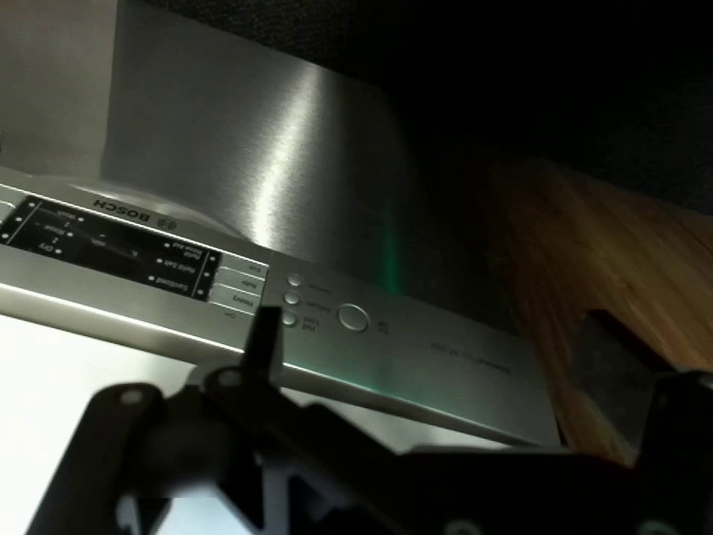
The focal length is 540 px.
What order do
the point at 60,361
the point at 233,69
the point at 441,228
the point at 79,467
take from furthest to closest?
the point at 233,69, the point at 441,228, the point at 60,361, the point at 79,467

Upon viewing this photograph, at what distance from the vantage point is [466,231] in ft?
1.897

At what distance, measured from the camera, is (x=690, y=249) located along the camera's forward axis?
0.844 meters

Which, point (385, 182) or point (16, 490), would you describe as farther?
point (385, 182)

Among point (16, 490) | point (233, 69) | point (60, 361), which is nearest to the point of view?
point (16, 490)

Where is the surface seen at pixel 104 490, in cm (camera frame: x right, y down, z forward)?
(-3.8, 3.4, 8.1)

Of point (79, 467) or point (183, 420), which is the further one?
point (183, 420)

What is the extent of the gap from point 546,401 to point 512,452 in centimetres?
28.8

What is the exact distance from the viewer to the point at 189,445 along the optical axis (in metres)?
0.110

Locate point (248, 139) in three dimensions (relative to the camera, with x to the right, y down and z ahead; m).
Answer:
(-0.111, -0.131, 0.553)

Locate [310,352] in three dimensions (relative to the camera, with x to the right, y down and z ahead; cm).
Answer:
(-2.7, 4.9, 31.1)

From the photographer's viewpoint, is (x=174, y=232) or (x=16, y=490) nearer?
(x=16, y=490)

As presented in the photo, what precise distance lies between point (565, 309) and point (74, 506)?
0.497 m

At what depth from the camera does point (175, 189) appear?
16.28 inches

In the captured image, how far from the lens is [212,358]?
0.967ft

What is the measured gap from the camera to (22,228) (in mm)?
298

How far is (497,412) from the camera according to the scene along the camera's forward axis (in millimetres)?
339

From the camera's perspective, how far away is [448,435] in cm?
31.6

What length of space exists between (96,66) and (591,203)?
0.716 m

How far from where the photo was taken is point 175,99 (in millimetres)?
574

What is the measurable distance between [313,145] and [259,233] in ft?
0.774

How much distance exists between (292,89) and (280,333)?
68.5 centimetres

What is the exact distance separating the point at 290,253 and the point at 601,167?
2.760ft
